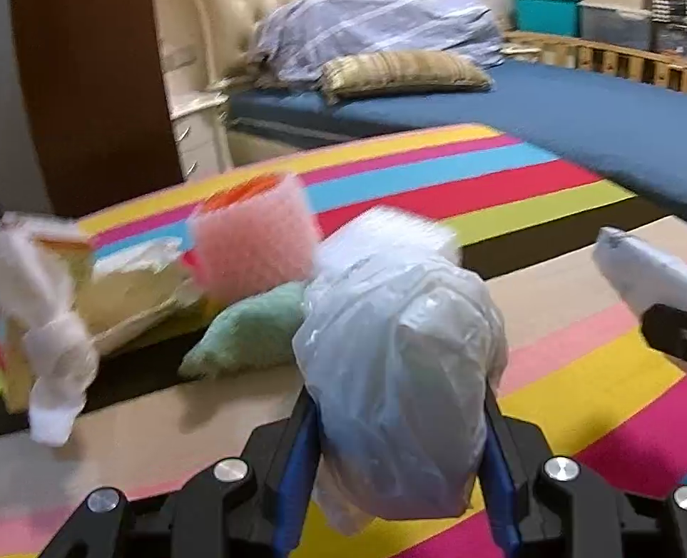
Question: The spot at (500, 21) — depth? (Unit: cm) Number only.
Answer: 292.0

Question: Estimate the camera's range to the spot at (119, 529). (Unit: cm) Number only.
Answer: 6.1

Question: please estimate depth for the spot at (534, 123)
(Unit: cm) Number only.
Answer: 99.8

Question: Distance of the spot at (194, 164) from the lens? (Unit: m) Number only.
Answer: 1.629

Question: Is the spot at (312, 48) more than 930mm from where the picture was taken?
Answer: yes

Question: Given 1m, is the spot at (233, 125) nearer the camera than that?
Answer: no

